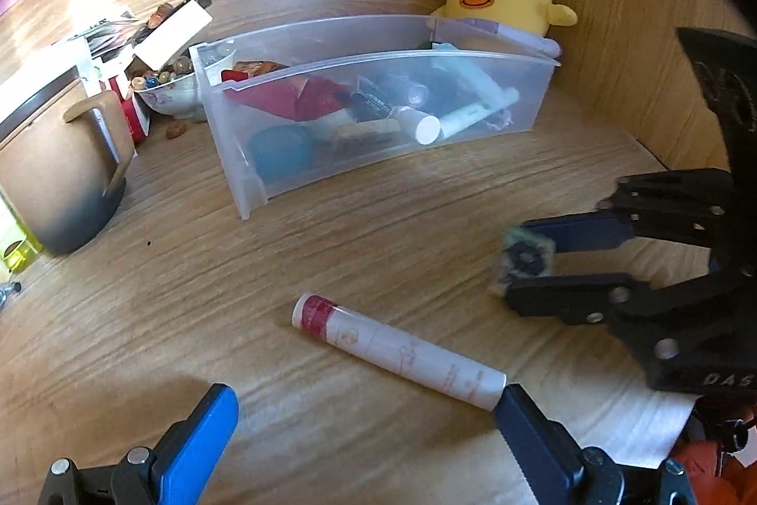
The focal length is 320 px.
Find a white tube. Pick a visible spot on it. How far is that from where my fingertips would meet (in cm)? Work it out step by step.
Where the fingertips would meet: at (366, 381), depth ≈ 13.1 cm
White tube: at (398, 352), depth ≈ 11.5 cm
Forward = object depth - fingertip depth = 11.5 - 13.1 = -1.6 cm
Right of the fingertips ≈ 1.2 cm
Down from the fingertips ≈ -1.5 cm
Distance = √(forward² + right² + down²) = √((-1.6)² + 1.2² + (-1.5)²) = 2.5 cm
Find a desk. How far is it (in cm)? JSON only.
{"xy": [314, 251], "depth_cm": 15.5}
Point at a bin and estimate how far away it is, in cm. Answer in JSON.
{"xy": [367, 110], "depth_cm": 15.5}
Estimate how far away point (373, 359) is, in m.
0.119
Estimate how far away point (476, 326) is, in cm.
13.4
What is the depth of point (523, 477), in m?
0.098
